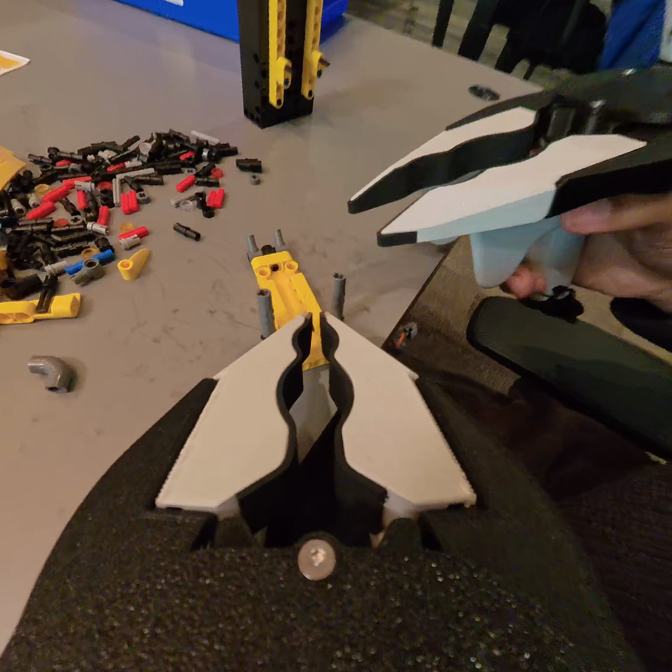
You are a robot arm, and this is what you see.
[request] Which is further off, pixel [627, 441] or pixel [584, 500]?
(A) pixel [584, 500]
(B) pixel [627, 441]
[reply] B
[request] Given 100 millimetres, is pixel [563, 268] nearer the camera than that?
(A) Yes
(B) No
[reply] B
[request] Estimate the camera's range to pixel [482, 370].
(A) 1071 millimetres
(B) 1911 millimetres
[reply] A
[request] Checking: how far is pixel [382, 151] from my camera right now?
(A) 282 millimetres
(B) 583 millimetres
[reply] A
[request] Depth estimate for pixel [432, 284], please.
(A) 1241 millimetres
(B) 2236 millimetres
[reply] A
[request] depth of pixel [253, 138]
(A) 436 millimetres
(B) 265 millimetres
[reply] B
